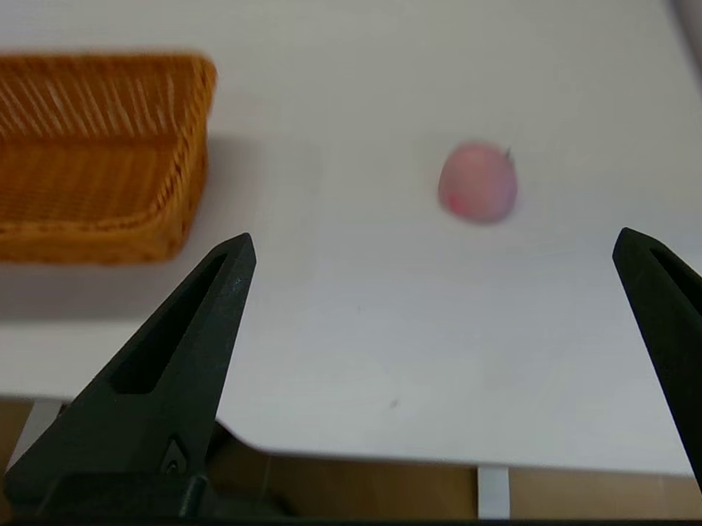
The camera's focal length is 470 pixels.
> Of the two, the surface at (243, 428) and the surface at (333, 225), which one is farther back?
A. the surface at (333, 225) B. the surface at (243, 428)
A
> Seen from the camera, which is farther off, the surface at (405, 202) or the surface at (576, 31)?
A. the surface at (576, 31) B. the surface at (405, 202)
A
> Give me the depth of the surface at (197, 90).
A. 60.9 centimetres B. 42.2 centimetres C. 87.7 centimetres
B
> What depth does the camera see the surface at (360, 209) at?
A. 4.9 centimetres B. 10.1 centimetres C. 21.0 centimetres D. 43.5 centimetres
D
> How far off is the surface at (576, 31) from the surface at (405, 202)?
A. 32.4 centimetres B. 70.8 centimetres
A
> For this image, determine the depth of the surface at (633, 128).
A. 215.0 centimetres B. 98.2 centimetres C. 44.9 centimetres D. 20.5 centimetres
C
